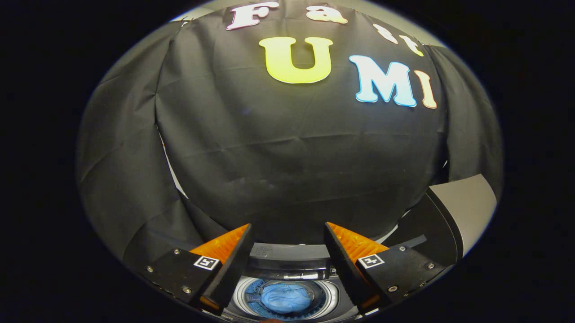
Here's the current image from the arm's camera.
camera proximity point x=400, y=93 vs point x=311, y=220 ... point x=400, y=93
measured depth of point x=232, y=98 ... 49.2 cm
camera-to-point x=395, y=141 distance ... 61.5 cm
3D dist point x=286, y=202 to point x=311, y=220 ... 21.3 cm
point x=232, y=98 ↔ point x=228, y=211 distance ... 60.7 cm
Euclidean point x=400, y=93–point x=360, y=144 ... 41.8 cm
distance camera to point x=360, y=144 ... 62.7 cm
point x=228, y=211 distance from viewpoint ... 67.3 cm
